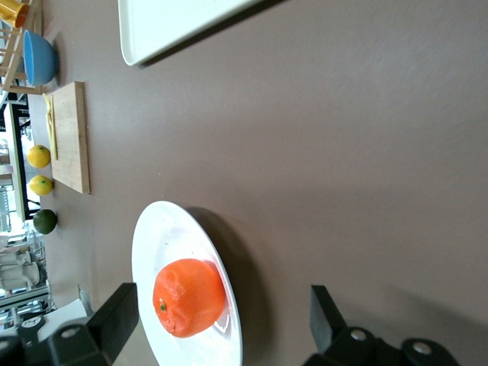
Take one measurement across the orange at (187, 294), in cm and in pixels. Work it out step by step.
Actual size ≈ 7.0 cm
Edge pixels: (173, 262), (203, 329)
Size in pixels = √((203 - 173)² + (329 - 262)²) = 73 px
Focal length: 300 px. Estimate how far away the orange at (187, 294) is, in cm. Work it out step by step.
Depth = focal length · actual size / size in pixels = 300 · 7.0 / 73 = 28.8 cm
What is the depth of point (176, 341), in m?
0.38
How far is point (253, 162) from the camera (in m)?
0.26
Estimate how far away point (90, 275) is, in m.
0.75
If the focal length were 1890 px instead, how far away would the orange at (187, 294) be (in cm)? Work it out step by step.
Depth = focal length · actual size / size in pixels = 1890 · 7.0 / 73 = 181.2 cm
